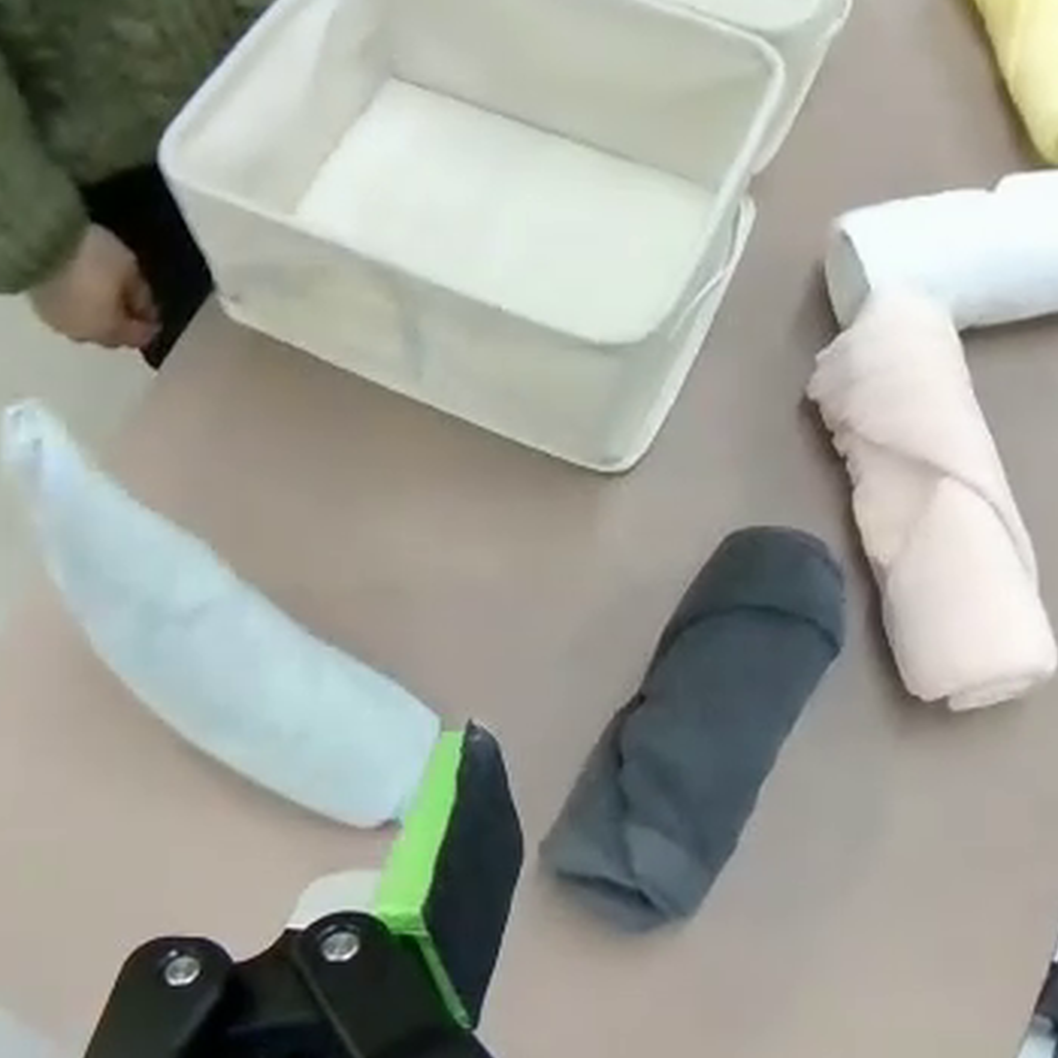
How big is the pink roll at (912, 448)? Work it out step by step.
Actual span ≈ 22.1 cm
Edges: (866, 308), (997, 704)
Apparent span = √((997 - 866)² + (704 - 308)²) = 417 px
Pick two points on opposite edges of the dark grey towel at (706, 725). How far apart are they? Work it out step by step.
Actual span ≈ 7.0 cm
Edges: (640, 690), (773, 762)
Apparent span = √((773 - 640)² + (762 - 690)²) = 151 px
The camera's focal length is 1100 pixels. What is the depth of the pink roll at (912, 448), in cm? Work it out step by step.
Distance from the camera = focal length · actual span / apparent span = 1100 · 22.1 / 417 = 58.3 cm
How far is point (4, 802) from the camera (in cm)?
48.3
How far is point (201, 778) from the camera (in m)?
0.508
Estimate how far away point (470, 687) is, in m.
0.548
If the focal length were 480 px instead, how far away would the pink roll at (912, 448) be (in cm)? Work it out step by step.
Distance from the camera = focal length · actual span / apparent span = 480 · 22.1 / 417 = 25.4 cm
